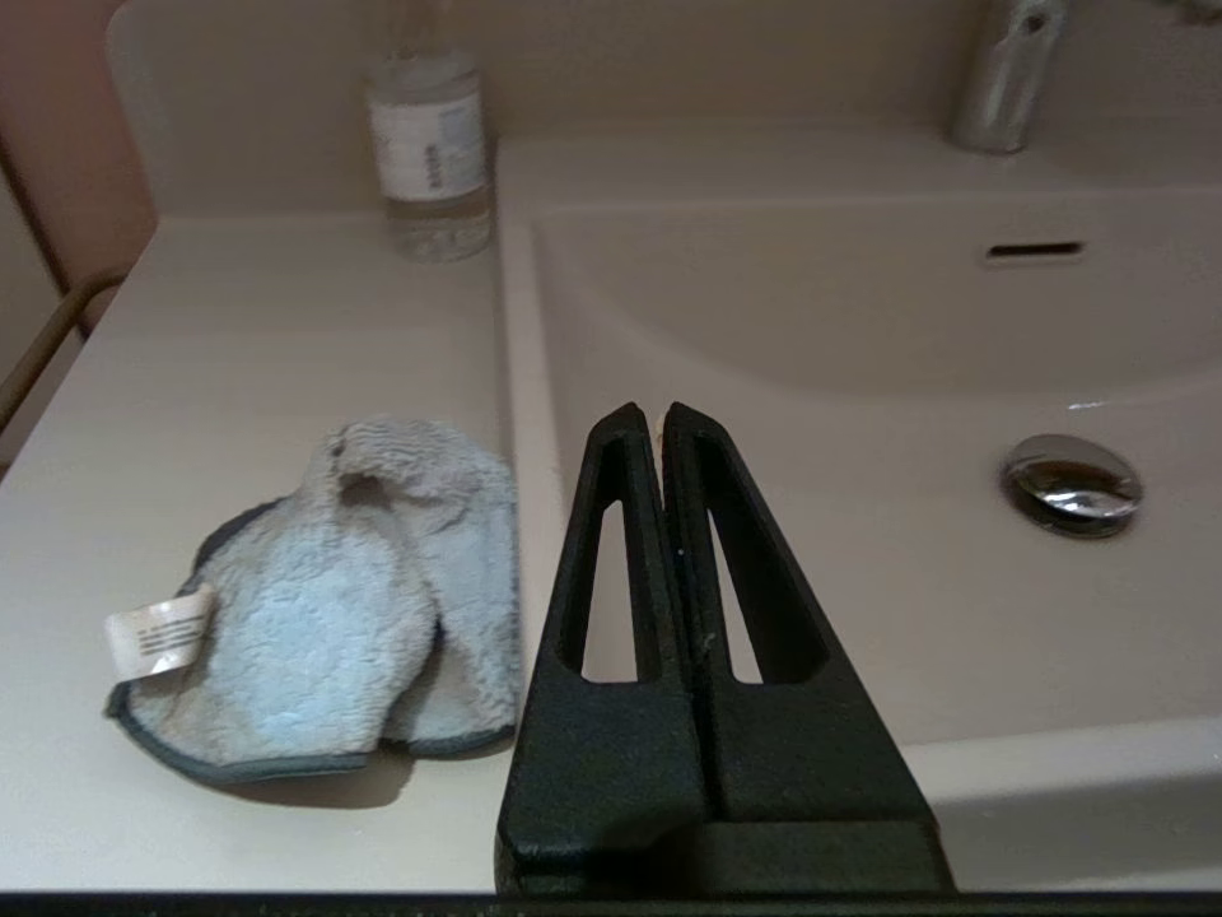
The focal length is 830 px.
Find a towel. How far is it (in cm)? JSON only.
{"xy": [357, 571], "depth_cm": 25.3}
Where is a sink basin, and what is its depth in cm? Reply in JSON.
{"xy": [905, 301], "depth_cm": 47.4}
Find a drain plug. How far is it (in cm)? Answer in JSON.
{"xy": [1069, 482], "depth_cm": 43.1}
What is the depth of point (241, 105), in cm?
48.4
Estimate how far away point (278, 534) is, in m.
0.263
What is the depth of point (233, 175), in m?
0.512
